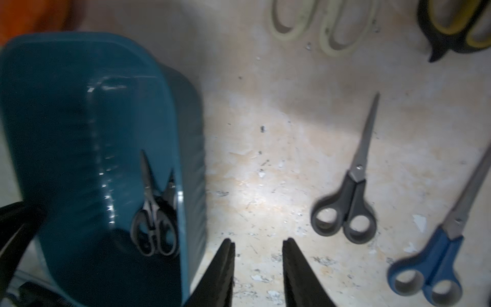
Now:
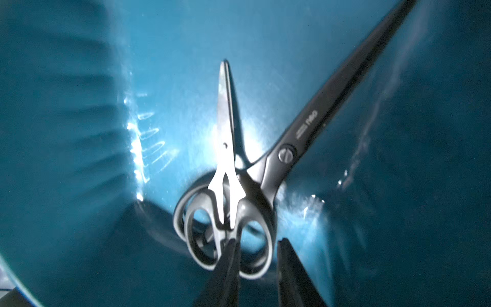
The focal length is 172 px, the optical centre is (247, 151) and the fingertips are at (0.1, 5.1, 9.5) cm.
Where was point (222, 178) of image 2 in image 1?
[148, 203]
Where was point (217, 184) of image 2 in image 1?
[146, 206]
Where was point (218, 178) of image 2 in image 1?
[146, 203]
